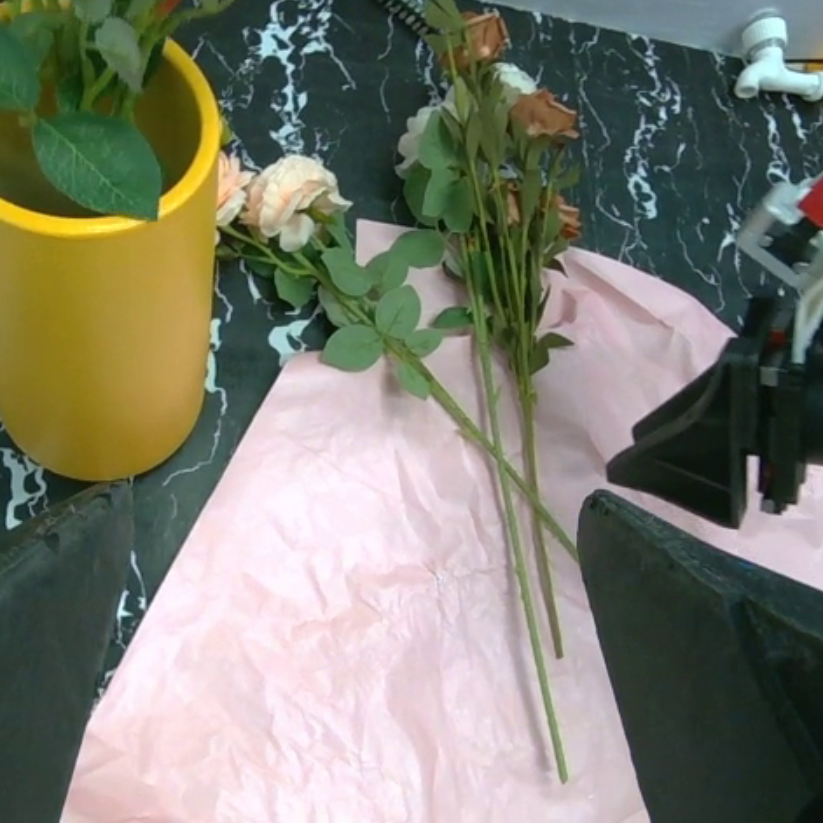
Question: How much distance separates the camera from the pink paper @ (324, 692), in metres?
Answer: Around 0.450 metres.

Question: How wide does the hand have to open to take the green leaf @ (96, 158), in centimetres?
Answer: I'd estimate 3.7 centimetres.

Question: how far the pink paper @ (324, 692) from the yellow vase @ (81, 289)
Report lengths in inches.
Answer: The distance is about 11.8 inches.

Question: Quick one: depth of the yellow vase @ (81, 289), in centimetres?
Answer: The yellow vase @ (81, 289) sits about 24.6 centimetres away.

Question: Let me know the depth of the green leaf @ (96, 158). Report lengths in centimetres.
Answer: Around 22.5 centimetres.

